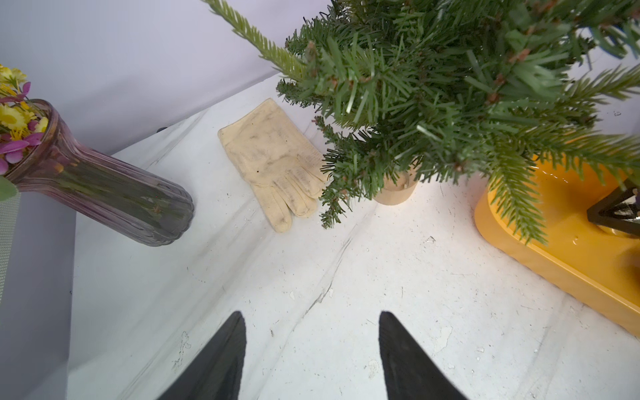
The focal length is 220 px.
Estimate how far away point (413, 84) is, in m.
0.138
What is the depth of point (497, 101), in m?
0.103
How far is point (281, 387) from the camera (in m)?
0.282
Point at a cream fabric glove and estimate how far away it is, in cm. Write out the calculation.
Position in the image: (277, 162)
Edge pixels: (248, 183), (311, 142)
Size in the image = sqrt((311 - 248)^2 + (183 - 142)^2) = 75 px
True size: about 13.1 cm
Depth = focal length * true size / size in the image = 220 * 13.1 / 75 = 38.4 cm
